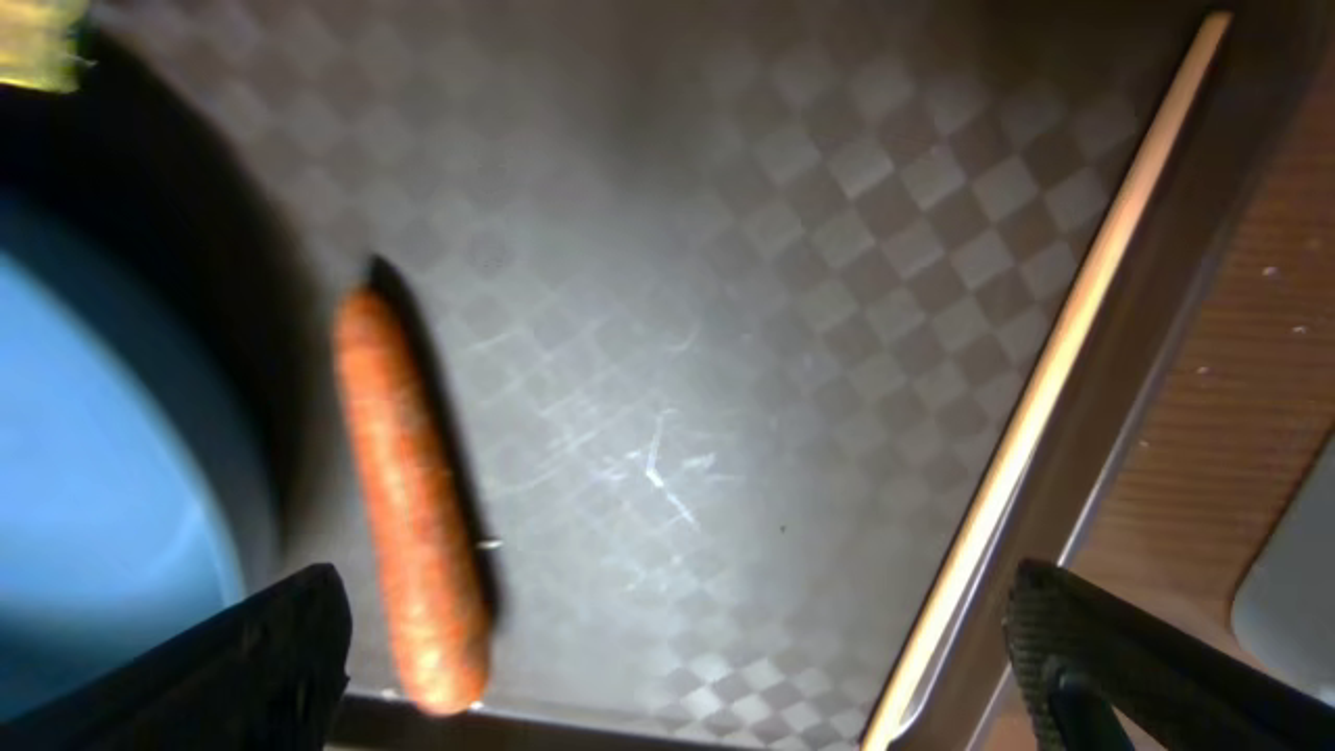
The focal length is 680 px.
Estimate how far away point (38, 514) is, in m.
0.22
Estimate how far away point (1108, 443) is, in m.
0.19
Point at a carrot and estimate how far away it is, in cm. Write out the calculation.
Pixel: (420, 533)
Endpoints: (368, 508), (454, 491)
Span in pixels = √((454 - 368)² + (508 - 491)²) = 88 px
True span ≈ 2.3 cm
Depth = focal length · true span / span in pixels = 680 · 2.3 / 88 = 17.8 cm
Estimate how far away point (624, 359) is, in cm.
18.6
